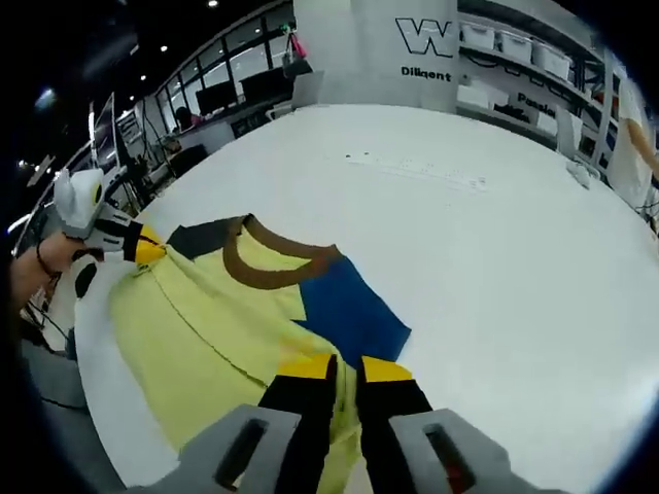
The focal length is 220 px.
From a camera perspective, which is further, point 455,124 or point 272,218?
point 455,124

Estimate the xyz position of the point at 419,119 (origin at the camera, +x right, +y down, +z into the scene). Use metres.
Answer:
(0.230, -0.411, 0.525)

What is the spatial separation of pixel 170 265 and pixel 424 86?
3.465ft

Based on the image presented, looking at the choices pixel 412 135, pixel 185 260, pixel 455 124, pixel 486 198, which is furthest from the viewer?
pixel 455 124

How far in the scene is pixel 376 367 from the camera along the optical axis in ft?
0.311

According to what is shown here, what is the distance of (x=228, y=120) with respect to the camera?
4.888 feet

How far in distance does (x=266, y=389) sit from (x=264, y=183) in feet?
0.972

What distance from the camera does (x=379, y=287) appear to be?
0.173 meters

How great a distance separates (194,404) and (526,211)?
433 millimetres

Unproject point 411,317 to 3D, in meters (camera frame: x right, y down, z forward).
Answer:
(0.051, 0.045, 0.152)

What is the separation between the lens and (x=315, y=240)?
0.217 metres

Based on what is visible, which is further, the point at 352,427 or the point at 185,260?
the point at 185,260

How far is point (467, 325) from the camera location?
14.0cm

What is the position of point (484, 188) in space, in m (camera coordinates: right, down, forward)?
(0.209, -0.101, 0.259)

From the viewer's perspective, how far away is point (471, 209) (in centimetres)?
22.9

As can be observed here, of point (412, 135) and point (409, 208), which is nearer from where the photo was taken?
point (409, 208)

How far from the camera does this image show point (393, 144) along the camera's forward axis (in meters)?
0.377

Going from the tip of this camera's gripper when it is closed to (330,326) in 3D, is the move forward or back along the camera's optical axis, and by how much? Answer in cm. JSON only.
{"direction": "forward", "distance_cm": 2.3}

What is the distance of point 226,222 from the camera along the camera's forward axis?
25.5 cm

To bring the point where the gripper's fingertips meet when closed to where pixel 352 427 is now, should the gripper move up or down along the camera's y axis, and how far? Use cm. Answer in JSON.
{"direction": "down", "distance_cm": 4.1}

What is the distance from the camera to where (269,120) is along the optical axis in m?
1.858

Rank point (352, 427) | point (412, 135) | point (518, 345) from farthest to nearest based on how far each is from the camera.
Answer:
1. point (412, 135)
2. point (518, 345)
3. point (352, 427)

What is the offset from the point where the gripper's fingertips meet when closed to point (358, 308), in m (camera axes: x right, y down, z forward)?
(0.001, -0.018, 0.030)

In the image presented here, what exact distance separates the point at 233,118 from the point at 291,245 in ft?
6.787

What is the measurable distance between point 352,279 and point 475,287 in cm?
10.7

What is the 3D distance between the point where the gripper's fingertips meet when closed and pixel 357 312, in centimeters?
3.2

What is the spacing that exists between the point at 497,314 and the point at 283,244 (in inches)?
8.22
